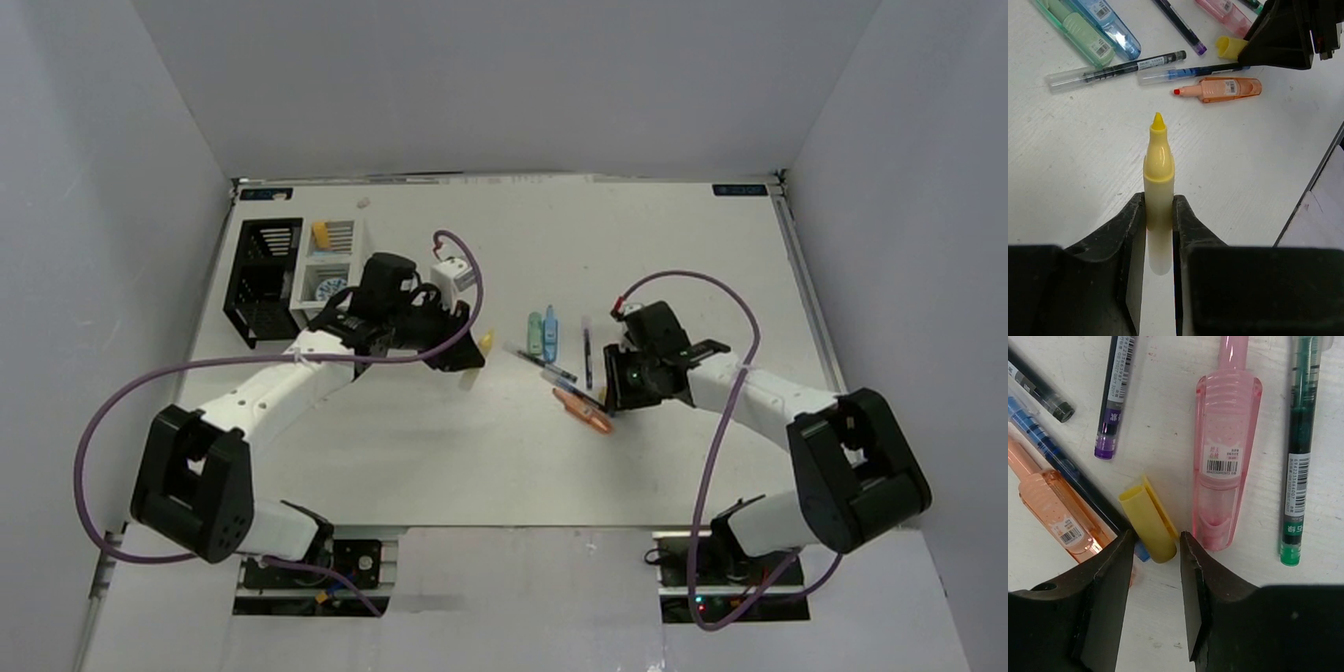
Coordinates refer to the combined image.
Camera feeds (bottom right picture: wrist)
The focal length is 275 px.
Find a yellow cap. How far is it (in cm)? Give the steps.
Pixel: (1148, 519)
Opposite edges: (1132, 488), (1171, 558)
Apparent size = √((1171 − 1132)² + (558 − 488)²) = 80 px
True size ≈ 4.2 cm
Distance from the camera = focal length × true size ÷ apparent size = 275 × 4.2 ÷ 80 = 14.4 cm
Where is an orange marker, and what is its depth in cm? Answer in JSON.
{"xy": [1056, 501], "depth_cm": 14.7}
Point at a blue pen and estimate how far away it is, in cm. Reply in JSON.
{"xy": [1014, 406], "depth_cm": 13.7}
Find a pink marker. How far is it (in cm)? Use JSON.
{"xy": [1227, 455], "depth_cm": 11.9}
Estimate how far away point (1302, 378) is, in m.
0.107
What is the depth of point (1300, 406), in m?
0.110
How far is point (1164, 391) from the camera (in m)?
0.126
